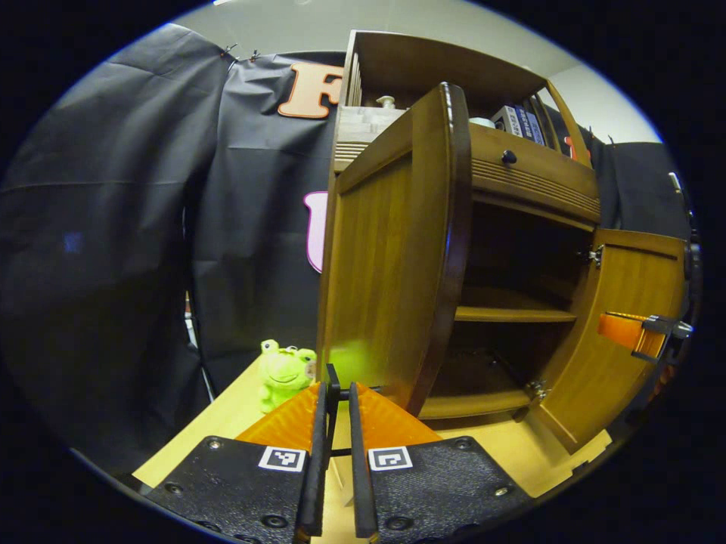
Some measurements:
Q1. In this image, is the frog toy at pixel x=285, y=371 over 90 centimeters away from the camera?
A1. Nope

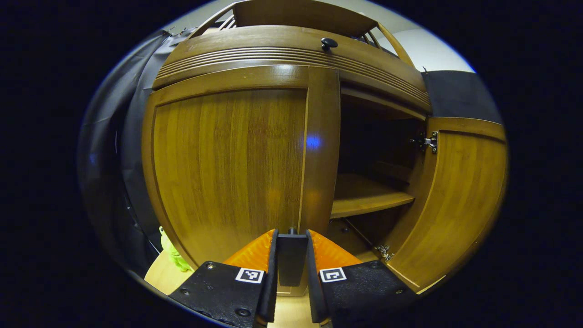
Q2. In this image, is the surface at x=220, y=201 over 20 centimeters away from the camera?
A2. Nope

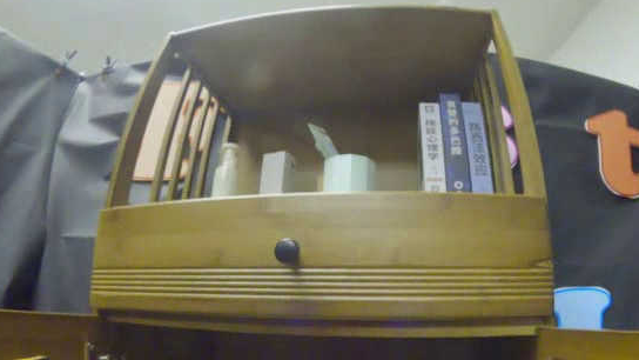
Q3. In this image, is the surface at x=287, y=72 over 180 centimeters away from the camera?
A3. Nope

